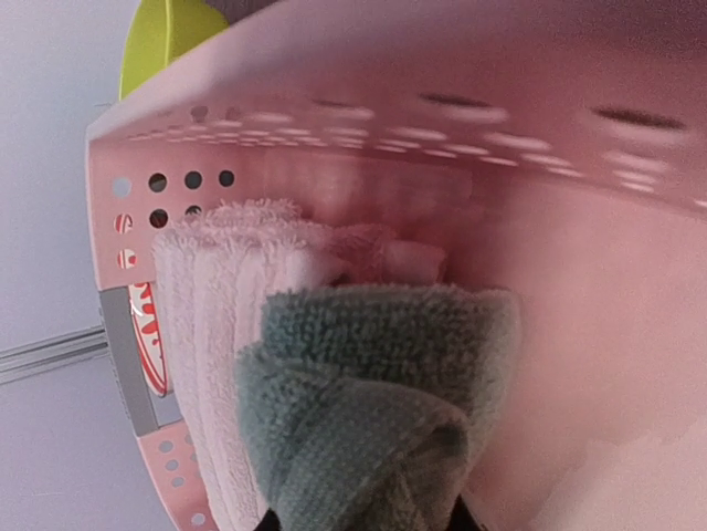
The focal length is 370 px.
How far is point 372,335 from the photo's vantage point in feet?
0.24

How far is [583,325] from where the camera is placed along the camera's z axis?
8.5 centimetres

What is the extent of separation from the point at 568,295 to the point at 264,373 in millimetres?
77

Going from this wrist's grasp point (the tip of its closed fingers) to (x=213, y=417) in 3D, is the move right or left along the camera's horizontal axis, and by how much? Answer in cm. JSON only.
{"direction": "left", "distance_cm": 4.9}

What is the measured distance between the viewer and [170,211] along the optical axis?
0.446 feet

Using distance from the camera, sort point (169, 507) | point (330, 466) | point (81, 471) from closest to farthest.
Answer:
1. point (330, 466)
2. point (169, 507)
3. point (81, 471)

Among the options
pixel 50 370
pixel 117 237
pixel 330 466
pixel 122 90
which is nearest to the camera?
pixel 330 466

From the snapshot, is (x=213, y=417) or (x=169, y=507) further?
(x=169, y=507)

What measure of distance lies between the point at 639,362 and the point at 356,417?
0.07 m

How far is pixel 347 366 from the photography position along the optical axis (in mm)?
72

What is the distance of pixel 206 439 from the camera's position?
11.1 centimetres

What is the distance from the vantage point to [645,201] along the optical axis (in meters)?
0.07

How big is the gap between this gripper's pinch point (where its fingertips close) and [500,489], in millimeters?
55

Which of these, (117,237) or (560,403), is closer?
(560,403)

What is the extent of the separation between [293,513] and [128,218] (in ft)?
0.40

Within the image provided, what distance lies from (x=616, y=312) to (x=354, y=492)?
0.244 feet

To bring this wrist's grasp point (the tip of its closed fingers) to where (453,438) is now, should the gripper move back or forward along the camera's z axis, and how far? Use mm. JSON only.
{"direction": "back", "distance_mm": 27}

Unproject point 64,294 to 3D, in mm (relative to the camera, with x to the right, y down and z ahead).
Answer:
(-401, 24, 388)

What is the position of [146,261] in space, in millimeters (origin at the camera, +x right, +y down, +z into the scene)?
(-89, -6, 135)

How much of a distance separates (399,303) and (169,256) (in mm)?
75

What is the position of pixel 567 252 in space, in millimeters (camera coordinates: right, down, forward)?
(52, -6, 85)

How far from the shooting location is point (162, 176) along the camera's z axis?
0.424 ft

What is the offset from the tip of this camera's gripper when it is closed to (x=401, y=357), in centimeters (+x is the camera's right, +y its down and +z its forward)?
(0.7, -3.7, -2.1)

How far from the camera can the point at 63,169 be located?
32.8cm

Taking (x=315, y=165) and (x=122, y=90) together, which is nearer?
(x=315, y=165)

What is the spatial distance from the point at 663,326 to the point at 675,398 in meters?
0.02

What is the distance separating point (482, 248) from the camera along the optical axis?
10.1cm
